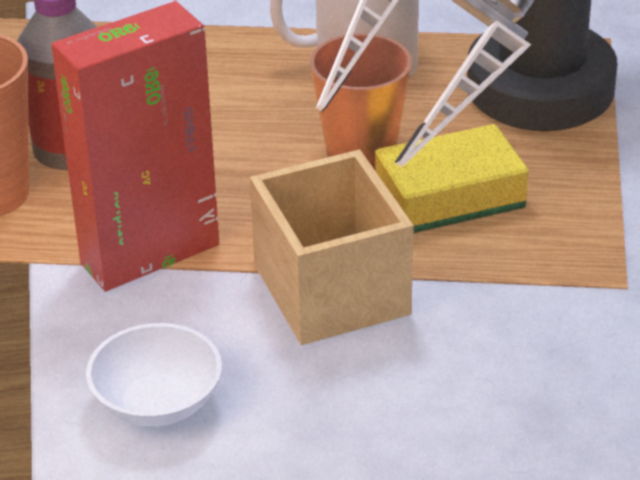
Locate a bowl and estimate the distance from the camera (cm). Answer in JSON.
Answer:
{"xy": [154, 373], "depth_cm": 117.4}

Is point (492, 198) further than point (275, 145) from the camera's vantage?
No

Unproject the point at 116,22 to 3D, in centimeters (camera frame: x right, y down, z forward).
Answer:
(-13.2, -14.1, 116.7)

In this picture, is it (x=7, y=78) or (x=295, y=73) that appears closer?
(x=7, y=78)

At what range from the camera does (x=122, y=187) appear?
1.199m

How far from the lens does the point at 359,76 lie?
4.449ft

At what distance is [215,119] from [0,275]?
138.8 centimetres

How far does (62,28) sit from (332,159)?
0.225 meters

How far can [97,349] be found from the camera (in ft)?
3.791

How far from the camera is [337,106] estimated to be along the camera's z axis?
130.2 centimetres

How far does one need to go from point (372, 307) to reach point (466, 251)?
10.4 cm

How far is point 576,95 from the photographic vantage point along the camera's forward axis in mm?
1361

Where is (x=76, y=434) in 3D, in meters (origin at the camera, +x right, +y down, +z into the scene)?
(-0.154, 0.123, 1.138)

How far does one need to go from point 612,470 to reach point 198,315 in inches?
11.89

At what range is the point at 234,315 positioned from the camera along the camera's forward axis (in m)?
1.224

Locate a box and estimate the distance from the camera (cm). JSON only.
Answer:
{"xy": [138, 143], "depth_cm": 118.6}

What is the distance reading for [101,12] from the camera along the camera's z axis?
153.0 cm

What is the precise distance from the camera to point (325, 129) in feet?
4.374

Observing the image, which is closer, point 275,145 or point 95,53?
point 95,53
